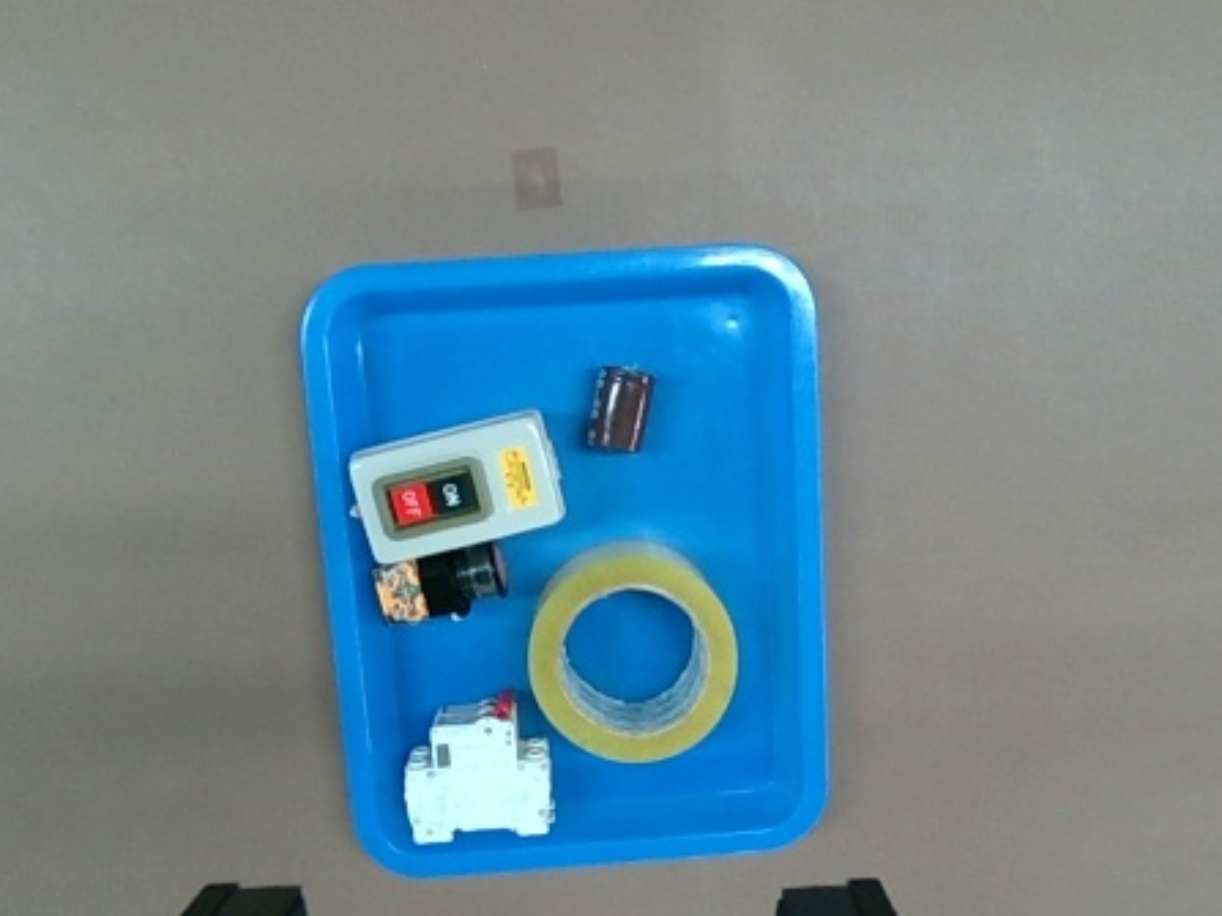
distance between the blue tray at x=416, y=348 and the white breaker at x=482, y=775:
232 mm
the blue tray at x=416, y=348 breadth:
264 mm
the tape at x=665, y=725 width estimate:
109 mm
the tape at x=665, y=725 range from camera:
568 mm
